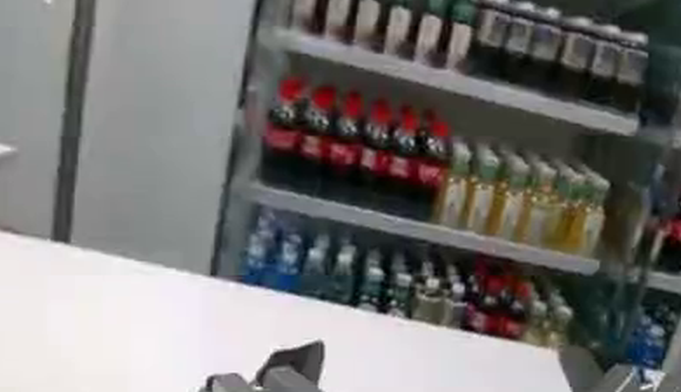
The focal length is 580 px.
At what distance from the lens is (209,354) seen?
536mm

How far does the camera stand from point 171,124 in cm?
197.6

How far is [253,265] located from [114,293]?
31.65 inches

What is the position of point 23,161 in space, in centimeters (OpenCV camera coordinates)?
(-102.8, -11.2, 202.5)

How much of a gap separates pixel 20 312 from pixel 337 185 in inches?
36.65

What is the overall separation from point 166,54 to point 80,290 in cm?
146.1

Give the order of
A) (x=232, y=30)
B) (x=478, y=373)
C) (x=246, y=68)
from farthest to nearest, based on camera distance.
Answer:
(x=232, y=30) > (x=246, y=68) > (x=478, y=373)

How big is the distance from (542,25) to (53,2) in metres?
1.503

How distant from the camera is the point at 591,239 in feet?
4.524

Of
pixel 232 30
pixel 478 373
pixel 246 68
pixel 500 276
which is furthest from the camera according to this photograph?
pixel 232 30

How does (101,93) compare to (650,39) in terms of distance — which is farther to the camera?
(101,93)

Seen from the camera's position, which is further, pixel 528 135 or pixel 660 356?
pixel 528 135

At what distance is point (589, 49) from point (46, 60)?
1.649 m

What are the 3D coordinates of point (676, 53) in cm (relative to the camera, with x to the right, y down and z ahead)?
(77.3, -33.0, 124.0)

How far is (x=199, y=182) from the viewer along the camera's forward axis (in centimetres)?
201.1

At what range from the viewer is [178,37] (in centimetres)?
192.1

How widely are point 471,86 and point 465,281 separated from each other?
0.519 metres

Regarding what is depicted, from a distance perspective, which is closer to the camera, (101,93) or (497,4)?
(497,4)

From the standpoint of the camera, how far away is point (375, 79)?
1622mm

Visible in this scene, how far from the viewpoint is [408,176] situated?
4.521 ft

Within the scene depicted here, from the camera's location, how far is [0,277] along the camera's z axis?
1.978 feet

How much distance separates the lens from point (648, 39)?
136.6 centimetres

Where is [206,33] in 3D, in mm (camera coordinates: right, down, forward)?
(-417, -514, 1909)
